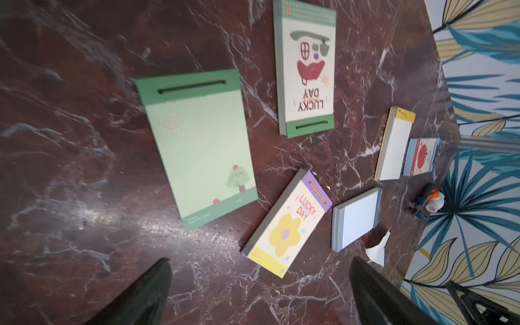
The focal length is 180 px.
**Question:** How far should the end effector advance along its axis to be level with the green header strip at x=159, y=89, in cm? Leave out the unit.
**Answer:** 9.9

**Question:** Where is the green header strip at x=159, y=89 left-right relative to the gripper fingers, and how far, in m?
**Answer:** left 0.083

